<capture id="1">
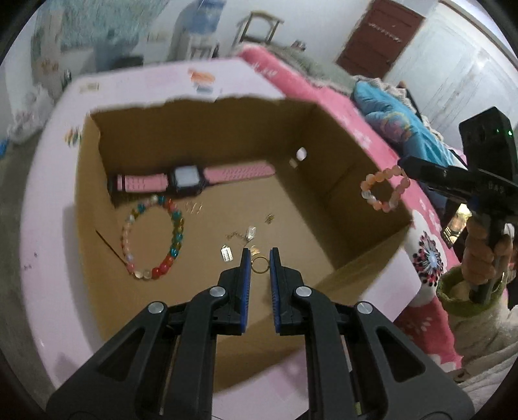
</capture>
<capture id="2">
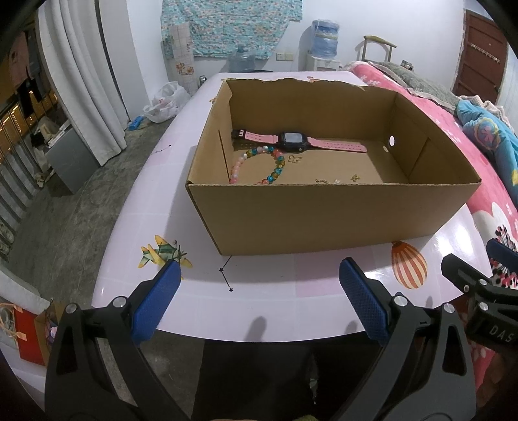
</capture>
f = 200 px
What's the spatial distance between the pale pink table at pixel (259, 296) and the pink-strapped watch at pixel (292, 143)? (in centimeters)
22.9 centimetres.
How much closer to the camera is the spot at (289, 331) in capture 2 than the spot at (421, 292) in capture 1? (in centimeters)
12.6 centimetres.
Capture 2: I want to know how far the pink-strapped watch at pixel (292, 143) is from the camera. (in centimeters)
29.9 centimetres.
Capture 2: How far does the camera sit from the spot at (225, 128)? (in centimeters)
24.8 centimetres.
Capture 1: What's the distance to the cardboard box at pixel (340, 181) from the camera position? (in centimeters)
27.0 centimetres.
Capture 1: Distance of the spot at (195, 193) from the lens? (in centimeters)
23.1 centimetres.
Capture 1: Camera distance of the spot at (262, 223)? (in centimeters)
24.9 centimetres.
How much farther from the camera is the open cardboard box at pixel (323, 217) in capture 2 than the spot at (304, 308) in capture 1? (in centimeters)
7.7 centimetres.
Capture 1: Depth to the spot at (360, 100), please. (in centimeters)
69.5 centimetres.
